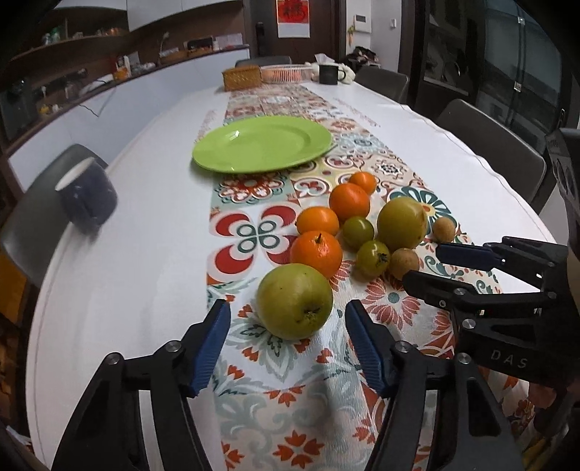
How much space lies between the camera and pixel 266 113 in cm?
46.4

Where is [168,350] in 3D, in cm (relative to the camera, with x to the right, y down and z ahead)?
(-4.6, 4.0, 7.1)

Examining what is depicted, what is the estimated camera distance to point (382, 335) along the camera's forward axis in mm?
83

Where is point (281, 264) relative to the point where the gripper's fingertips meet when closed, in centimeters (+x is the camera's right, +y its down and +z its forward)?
(-0.5, -2.0, 5.9)

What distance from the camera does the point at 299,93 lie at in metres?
0.62

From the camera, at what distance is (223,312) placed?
0.11 metres

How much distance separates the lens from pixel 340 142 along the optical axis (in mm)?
341

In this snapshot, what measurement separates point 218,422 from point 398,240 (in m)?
0.20

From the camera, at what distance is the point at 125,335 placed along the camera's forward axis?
14.5 cm

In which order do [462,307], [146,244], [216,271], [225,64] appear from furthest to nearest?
1. [225,64]
2. [146,244]
3. [216,271]
4. [462,307]

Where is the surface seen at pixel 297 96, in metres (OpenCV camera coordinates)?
(0.030, -0.470, 0.585)

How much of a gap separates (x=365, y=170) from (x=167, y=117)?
0.67 meters

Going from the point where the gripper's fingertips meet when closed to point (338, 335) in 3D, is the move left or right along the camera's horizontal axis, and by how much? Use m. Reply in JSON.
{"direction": "right", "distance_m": 0.037}

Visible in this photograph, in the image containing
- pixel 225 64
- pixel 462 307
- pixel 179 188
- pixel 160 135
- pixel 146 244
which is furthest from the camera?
pixel 225 64

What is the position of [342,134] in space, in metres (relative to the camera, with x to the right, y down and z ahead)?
(0.101, -0.204, 0.364)

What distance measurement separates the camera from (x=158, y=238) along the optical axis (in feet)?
0.71

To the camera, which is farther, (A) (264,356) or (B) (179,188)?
(B) (179,188)

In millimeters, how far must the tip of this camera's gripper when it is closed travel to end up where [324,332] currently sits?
42

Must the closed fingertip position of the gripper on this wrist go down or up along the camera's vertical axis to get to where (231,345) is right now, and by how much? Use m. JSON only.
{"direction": "down", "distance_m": 0.036}

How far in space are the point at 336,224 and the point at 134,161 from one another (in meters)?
0.44

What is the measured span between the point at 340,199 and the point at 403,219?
0.06 metres

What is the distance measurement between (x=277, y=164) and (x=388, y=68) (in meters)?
2.13

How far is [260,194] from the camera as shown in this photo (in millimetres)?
251

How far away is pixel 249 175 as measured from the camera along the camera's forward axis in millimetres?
281

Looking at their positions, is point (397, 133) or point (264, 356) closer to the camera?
point (264, 356)

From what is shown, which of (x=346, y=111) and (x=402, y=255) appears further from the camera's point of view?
(x=346, y=111)

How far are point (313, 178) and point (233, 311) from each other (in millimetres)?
188
